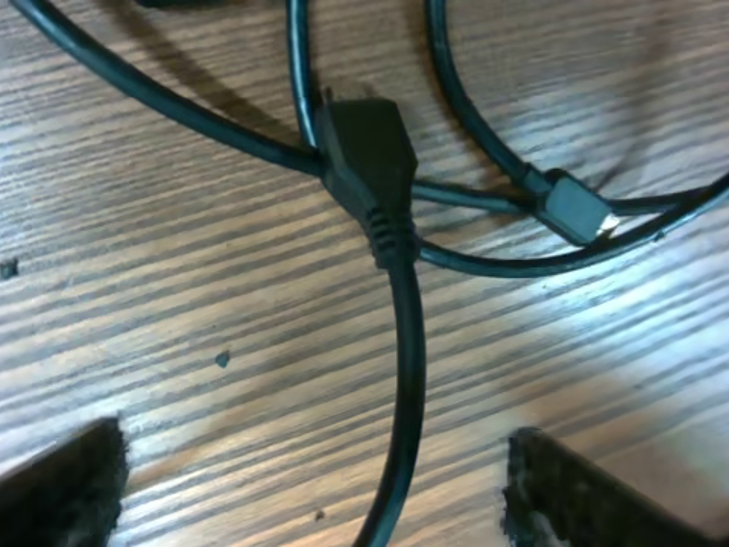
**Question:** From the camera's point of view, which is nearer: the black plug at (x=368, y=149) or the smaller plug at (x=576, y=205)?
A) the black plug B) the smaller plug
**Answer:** A

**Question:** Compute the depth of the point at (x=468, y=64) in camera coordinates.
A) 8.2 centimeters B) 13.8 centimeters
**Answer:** B

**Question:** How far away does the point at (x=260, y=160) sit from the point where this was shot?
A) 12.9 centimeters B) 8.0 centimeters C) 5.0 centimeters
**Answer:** A

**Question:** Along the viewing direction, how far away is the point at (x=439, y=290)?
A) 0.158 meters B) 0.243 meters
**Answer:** A

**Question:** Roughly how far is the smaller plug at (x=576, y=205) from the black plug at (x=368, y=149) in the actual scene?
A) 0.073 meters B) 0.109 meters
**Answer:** A

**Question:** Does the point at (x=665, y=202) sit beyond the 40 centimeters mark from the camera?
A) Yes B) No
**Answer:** B

